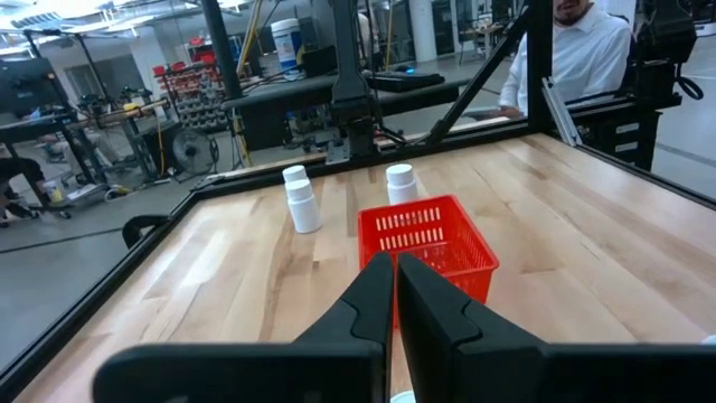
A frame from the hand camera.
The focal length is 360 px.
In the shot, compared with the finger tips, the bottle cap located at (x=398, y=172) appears higher.
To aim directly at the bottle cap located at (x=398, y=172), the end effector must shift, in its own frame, down.
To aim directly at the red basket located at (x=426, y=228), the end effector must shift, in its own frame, down.
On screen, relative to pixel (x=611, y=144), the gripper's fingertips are lower.
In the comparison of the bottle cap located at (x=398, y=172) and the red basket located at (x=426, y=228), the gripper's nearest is the red basket.
